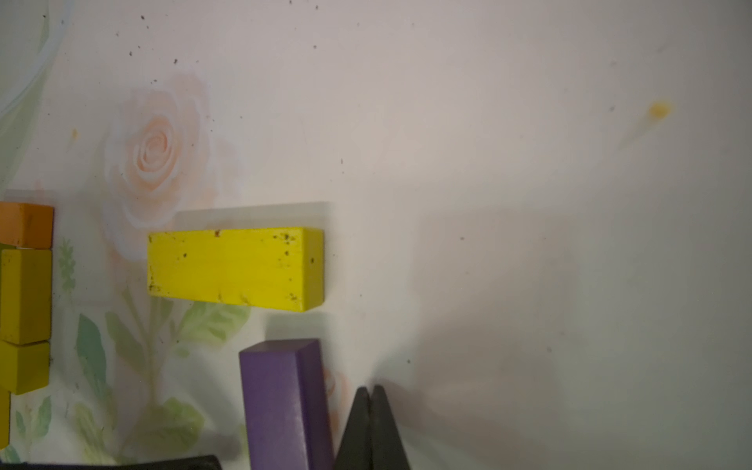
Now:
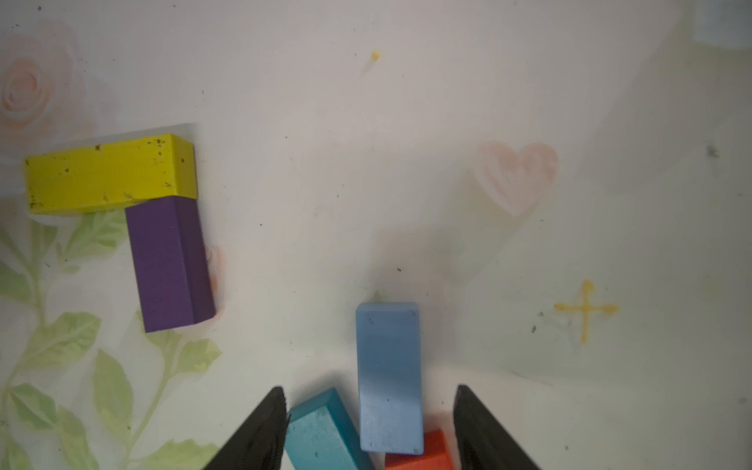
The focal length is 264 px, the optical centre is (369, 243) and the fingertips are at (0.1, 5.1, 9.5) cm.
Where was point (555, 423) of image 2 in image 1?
out of view
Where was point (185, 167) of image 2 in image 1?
[313, 268]
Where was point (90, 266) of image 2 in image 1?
[199, 354]
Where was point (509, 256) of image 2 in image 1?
out of view
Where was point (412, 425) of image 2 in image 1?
out of view
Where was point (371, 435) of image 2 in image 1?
out of view
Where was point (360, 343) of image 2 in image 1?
out of view
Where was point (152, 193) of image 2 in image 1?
[273, 303]
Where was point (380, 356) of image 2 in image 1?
out of view
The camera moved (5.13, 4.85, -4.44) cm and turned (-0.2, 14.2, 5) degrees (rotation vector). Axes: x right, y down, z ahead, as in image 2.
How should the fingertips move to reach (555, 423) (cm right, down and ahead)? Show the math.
Match in image 1: out of view, so can't triangulate
Estimated depth ≈ 12.4 cm
Right of the camera ≈ 8.8 cm
Down from the camera ≈ 7.9 cm
From the fingertips = (right, down, depth) − fingertips = (8.8, 7.9, 12.4) − (0.1, 5.1, 9.5) = (8.7, 2.8, 2.9) cm
Would the fingertips close on that exact spot? no
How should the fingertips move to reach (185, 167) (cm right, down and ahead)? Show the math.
Match in image 1: (313, 268)
Lens distortion: small
With the camera's turn undone = (313, 268) rotated by (0.2, -14.2, -5) degrees = (242, 277)
Shift in y = 277 − 167 = 110 px
Pixels from centre = 277 − 243 = 34 px
Depth = (focal length × move down − pixels from centre × move ahead) / shift = (264 × 4.85 − 34 × (-4.44)) / 110 = (1280.4 − (-150.96)) / 110 = 1431.36 / 110 = 13.0 cm
Right of the camera ≈ -9.1 cm
Down from the camera ≈ -3.5 cm
From the fingertips = (right, down, depth) − fingertips = (-9.1, -3.5, 13.0) − (0.1, 5.1, 9.5) = (-9.2, -8.6, 3.5) cm
Would the fingertips close on that exact spot? no
